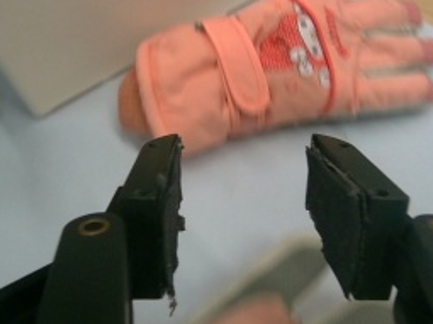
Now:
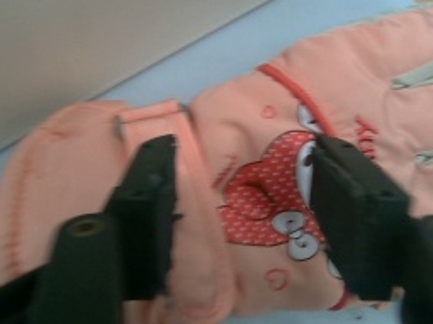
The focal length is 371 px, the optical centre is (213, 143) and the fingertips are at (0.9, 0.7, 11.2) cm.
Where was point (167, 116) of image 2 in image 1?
[224, 20]
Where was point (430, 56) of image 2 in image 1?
out of view
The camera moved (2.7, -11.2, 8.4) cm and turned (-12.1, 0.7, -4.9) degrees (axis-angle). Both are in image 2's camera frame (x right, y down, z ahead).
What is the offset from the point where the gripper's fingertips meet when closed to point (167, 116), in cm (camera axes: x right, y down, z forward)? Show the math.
In image 1: (224, 20)
Lens distortion: small
With the camera's turn undone = (224, 20) rotated by (12.1, -0.7, 4.9) degrees = (235, -73)
Disparity in y = -73 - 116 = -189 px
Pixels from centre = -73 - 143 = -216 px
Depth = (focal length * move down - pixels from centre * move ahead) / disparity = (371 * (-11.2) - (-216) * 8.4) / (-189) = (-4155.2 - (-1814.4)) / (-189) = -2340.8 / (-189) = 12.4 cm
Right of the camera = (x - centre x) * depth / focal length = (167 - 213) * 12.4 / 371 = -1.5 cm
Down from the camera = (y - centre y) * depth / focal length = (116 - 143) * 12.4 / 371 = -0.9 cm
From the fingertips = (right, down, depth) - fingertips = (-1.5, -0.9, 12.4) - (0.9, 0.7, 11.2) = (-2.4, -1.6, 1.2) cm
Between the fingers? no
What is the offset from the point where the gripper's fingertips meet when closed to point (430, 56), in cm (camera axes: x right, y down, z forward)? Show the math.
In image 1: out of view, so can't triangulate
Depth ~ 13.3 cm
Right of the camera = (x - centre x) * depth / focal length = (430 - 213) * 13.3 / 371 = 7.8 cm
Down from the camera = (y - centre y) * depth / focal length = (56 - 143) * 13.3 / 371 = -3.1 cm
From the fingertips = (right, down, depth) - fingertips = (7.8, -3.1, 13.3) - (0.9, 0.7, 11.2) = (6.9, -3.8, 2.1) cm
Between the fingers? no
